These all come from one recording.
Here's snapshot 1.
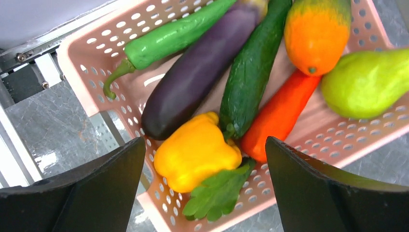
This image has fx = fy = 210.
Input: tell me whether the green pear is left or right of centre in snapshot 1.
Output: right
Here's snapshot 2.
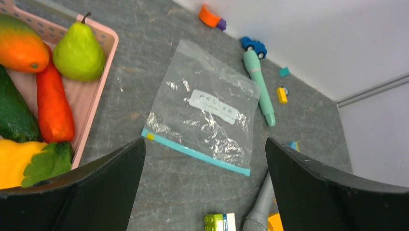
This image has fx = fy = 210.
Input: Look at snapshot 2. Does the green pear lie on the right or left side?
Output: left
